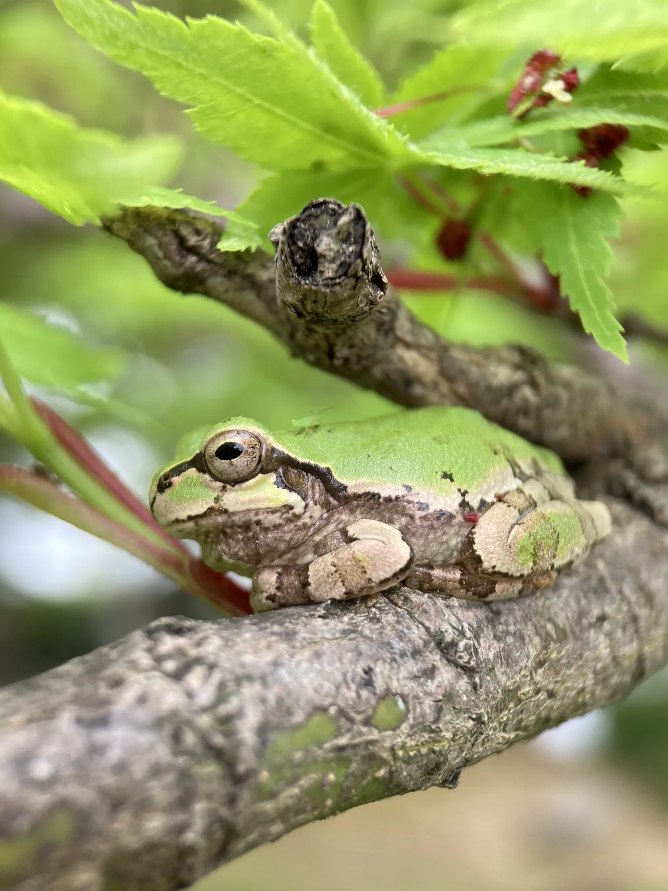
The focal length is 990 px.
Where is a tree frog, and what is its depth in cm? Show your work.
Location: (378, 506)
Endpoints: (150, 495), (609, 517)
Span in the image = √((609 - 150)² + (517 - 495)²) = 460 px
Real span ≈ 3.4 cm
Distance from the camera = focal length · real span / span in the image = 990 · 3.4 / 460 = 7.3 cm
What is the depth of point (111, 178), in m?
0.047
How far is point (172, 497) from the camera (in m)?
0.073
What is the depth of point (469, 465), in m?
0.075
